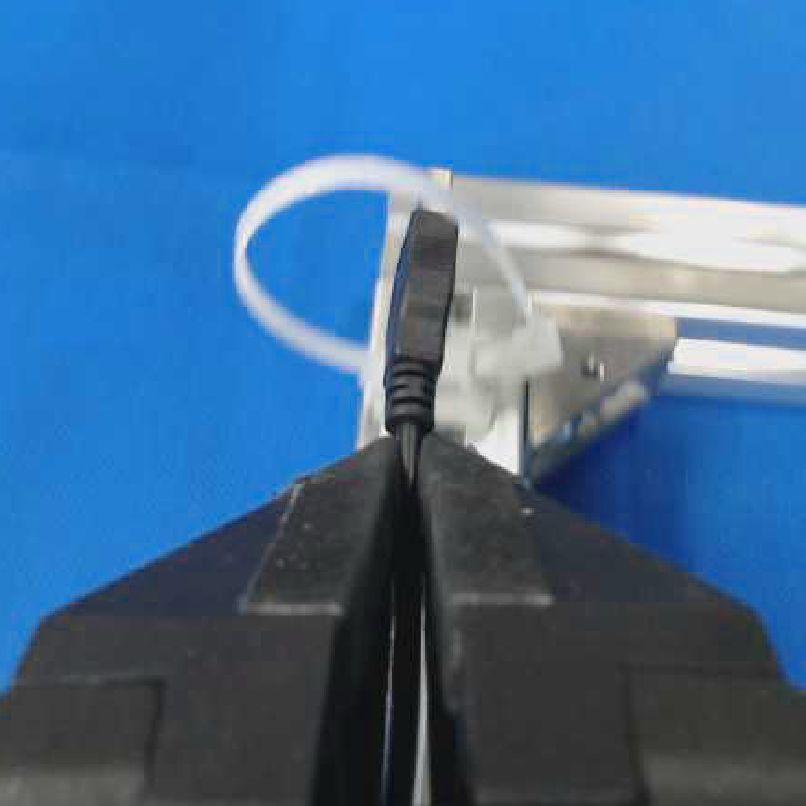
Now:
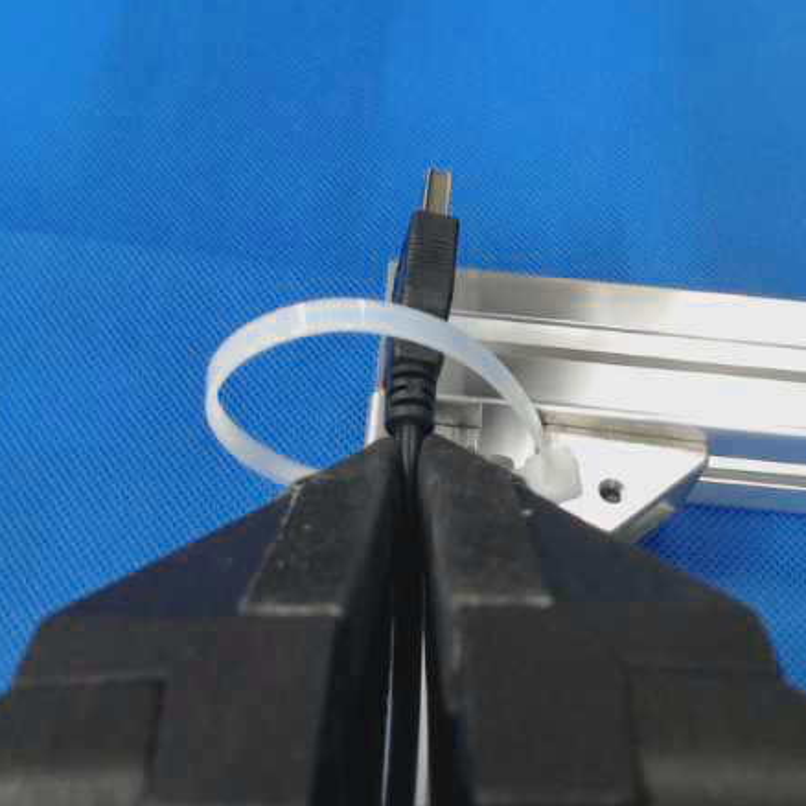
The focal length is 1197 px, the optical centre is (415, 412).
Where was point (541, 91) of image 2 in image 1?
[526, 31]
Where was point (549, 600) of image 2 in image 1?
on the gripper
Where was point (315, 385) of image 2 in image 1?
[319, 291]
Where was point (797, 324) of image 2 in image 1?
[759, 223]
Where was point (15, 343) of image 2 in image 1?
[42, 254]
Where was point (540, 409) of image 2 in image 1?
[526, 296]
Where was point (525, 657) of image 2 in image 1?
on the gripper
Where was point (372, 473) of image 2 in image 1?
on the gripper
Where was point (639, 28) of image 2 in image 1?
out of view
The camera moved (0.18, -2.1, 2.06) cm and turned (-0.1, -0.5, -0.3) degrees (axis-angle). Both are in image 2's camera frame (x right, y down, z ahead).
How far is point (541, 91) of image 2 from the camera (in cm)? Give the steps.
Match in image 1: (526, 31)
Lens distortion: small
With the camera's turn undone = (526, 31) rotated by (0.1, 0.5, 0.3) degrees = (539, 29)
Parallax in y = 29 - 91 = -62 px
Pixels from centre = 29 - 412 = -383 px
Depth = (focal length * move down - pixels from centre * move ahead) / parallax = (1197 * (-2.1) - (-383) * 2.06) / (-62) = (-2513.7 - (-788.98)) / (-62) = -1724.72 / (-62) = 27.8 cm
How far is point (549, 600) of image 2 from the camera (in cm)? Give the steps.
Match in image 1: it moves with the camera, so can't triangulate
Estimated depth ≈ 9.5 cm
